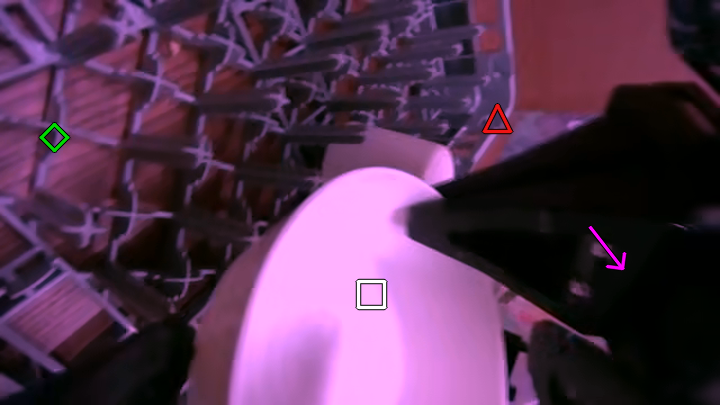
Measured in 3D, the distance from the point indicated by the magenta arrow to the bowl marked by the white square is 8.7 cm.
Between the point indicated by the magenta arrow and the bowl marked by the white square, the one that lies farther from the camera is the bowl marked by the white square.
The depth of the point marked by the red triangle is 40.1 cm.
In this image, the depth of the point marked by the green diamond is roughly 18.1 cm.
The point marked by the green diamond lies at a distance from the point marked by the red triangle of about 38.0 cm.
